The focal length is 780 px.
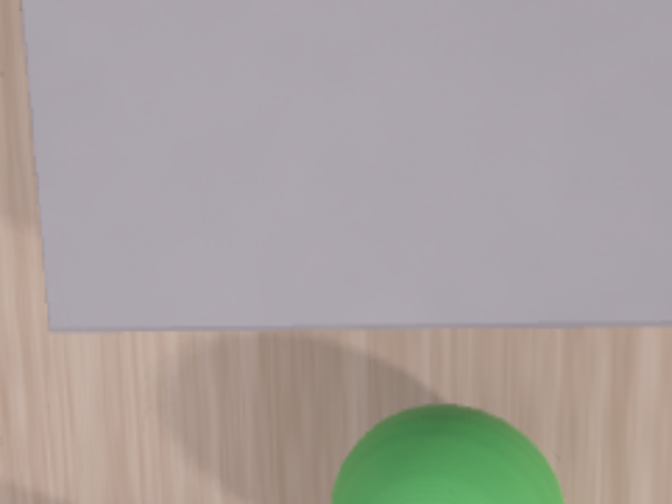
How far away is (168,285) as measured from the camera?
0.104 metres

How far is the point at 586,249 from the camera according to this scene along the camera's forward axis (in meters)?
0.091

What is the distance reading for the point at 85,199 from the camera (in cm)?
10.6

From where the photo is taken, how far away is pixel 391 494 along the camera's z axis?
0.434 ft
